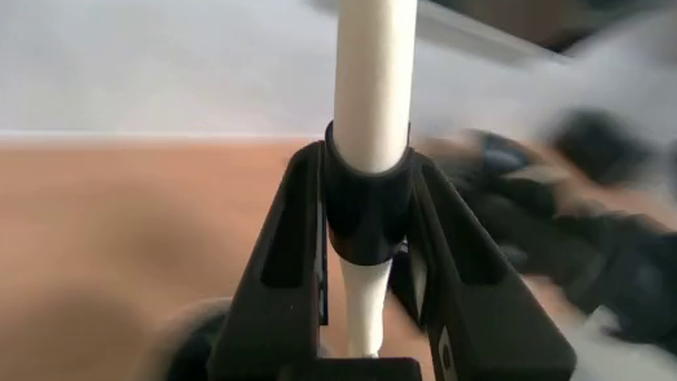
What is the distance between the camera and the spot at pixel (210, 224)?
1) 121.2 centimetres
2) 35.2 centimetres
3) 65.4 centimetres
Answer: 3) 65.4 centimetres
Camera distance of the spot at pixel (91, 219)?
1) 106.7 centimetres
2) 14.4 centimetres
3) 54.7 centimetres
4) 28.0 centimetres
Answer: 3) 54.7 centimetres
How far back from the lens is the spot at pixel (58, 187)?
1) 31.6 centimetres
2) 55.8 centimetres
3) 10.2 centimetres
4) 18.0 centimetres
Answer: 2) 55.8 centimetres
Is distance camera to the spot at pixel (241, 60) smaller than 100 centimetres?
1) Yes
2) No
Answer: 1) Yes
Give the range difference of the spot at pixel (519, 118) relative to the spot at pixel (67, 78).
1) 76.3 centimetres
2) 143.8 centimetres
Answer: 1) 76.3 centimetres
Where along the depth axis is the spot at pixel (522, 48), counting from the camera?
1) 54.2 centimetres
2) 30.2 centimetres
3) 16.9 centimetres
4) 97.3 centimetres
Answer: 4) 97.3 centimetres
